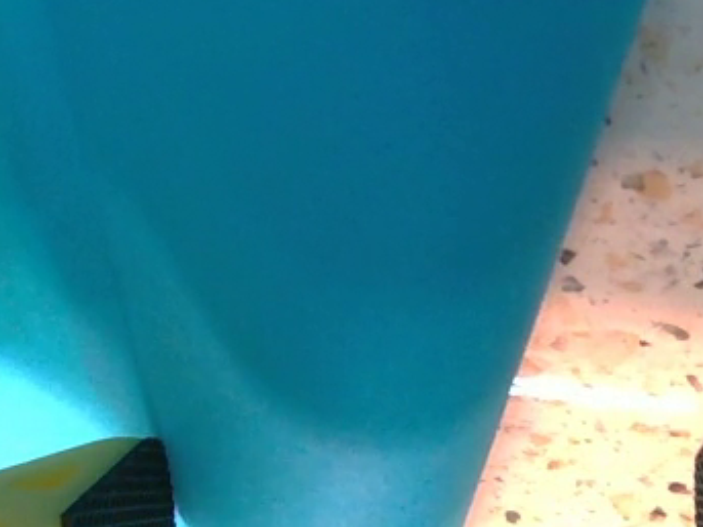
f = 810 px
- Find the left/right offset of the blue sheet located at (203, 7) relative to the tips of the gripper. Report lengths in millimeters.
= left by 21
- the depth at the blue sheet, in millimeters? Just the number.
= 69
